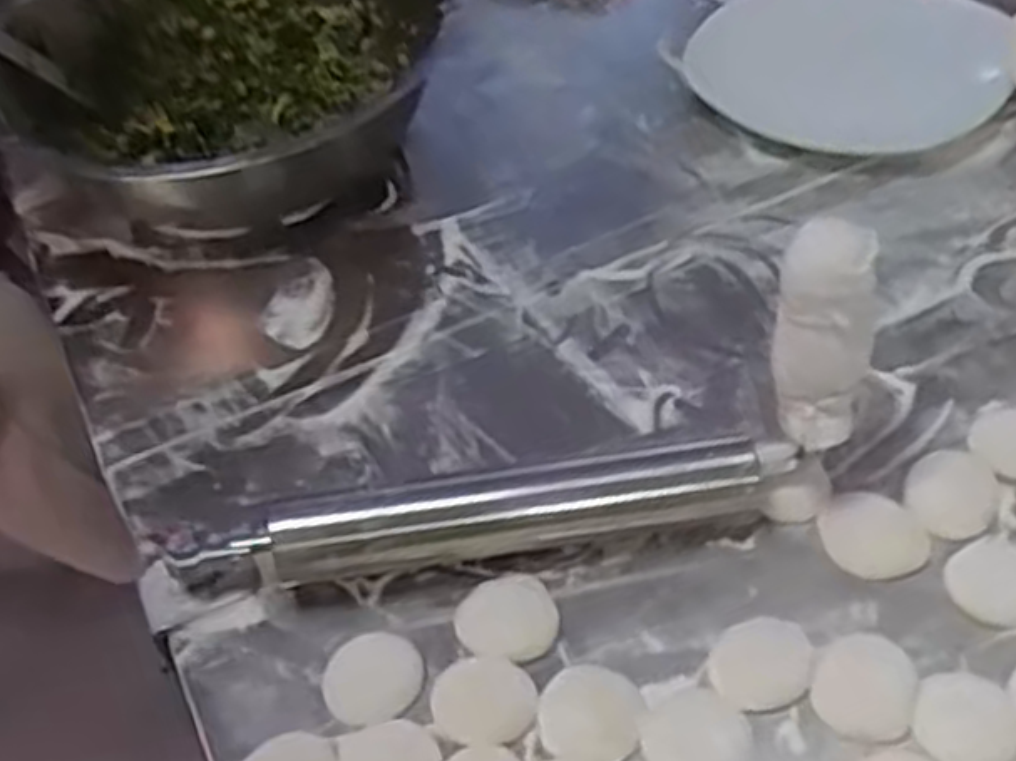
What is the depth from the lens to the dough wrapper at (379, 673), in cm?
48.9
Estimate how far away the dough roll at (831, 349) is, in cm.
47.2
